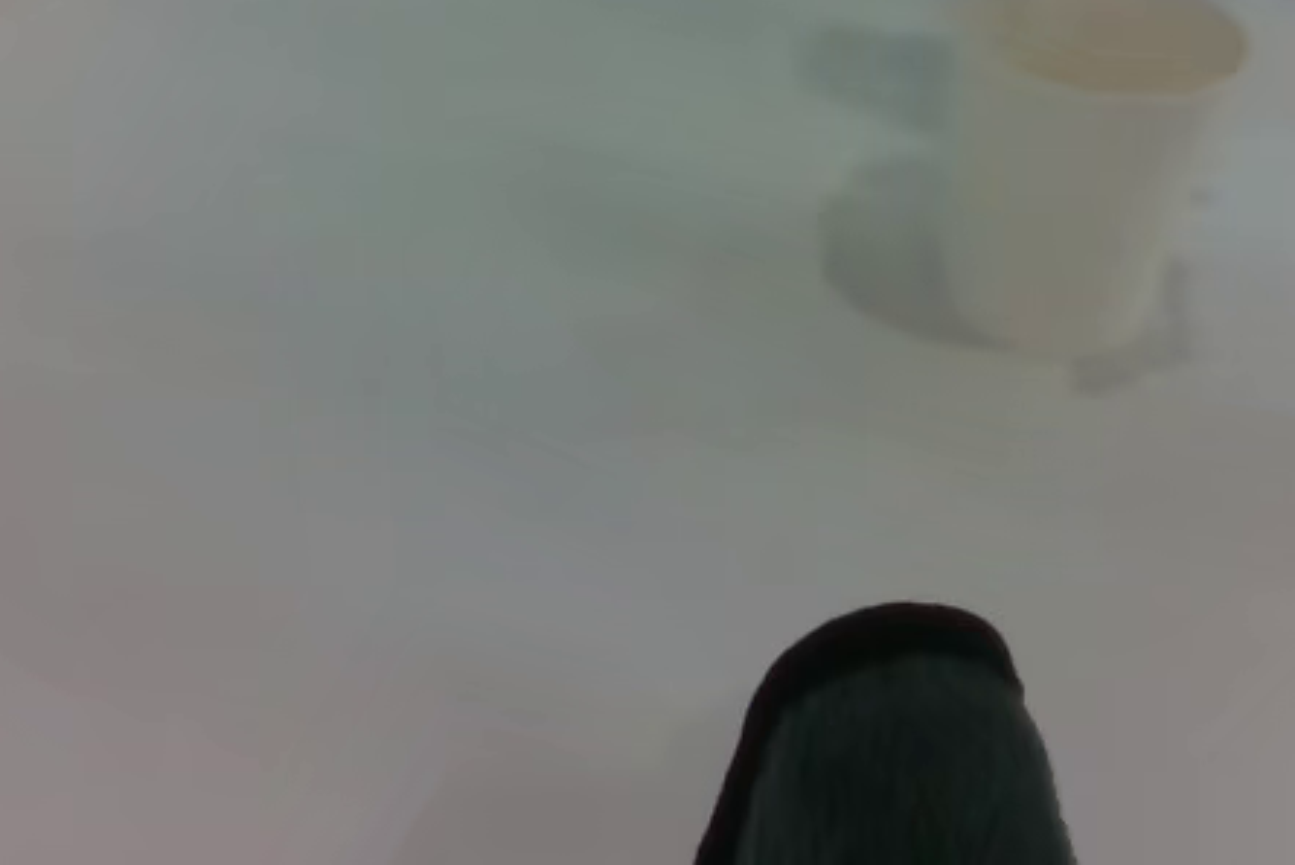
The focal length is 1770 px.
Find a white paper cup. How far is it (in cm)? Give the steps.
Pixel: (1092, 196)
Opposite edges: (949, 157), (1196, 167)
Apparent size = √((1196 − 949)² + (167 − 157)²) = 247 px
Physical size ≈ 5.7 cm
Distance from the camera = focal length × physical size / apparent size = 1770 × 5.7 / 247 = 40.8 cm
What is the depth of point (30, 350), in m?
0.426
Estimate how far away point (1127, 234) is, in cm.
42.2
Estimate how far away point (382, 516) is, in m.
0.383
